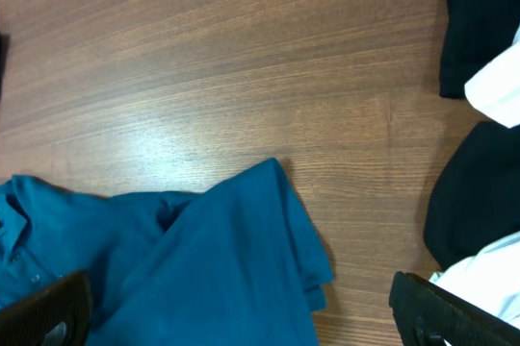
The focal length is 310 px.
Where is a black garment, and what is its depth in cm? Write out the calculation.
Location: (496, 190)
Edges: (471, 129), (514, 231)
Size in the image = √((514 - 471)² + (231 - 129)²) = 111 px
Actual size ≈ 8.5 cm
Depth = focal length · actual size / size in the image = 310 · 8.5 / 111 = 23.7 cm
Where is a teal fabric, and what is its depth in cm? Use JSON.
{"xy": [205, 264], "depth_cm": 33.4}
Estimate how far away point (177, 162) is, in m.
0.395
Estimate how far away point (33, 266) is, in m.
0.446
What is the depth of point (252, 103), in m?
0.359
